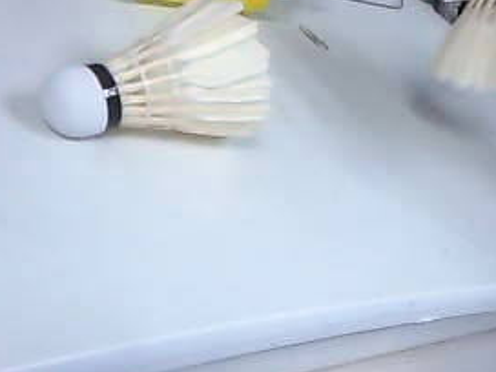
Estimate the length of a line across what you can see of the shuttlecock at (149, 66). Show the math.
Actual size ≈ 7.7 cm
Opposite edges: (69, 67), (266, 65)
Apparent size = √((266 - 69)² + (67 - 65)²) = 197 px
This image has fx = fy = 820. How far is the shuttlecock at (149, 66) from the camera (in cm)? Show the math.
Depth = focal length × actual size / apparent size = 820 × 7.7 / 197 = 32.1 cm
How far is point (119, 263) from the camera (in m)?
0.28
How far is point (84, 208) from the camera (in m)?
0.29
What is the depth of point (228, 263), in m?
0.30
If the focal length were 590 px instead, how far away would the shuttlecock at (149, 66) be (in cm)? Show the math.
Depth = focal length × actual size / apparent size = 590 × 7.7 / 197 = 23.1 cm
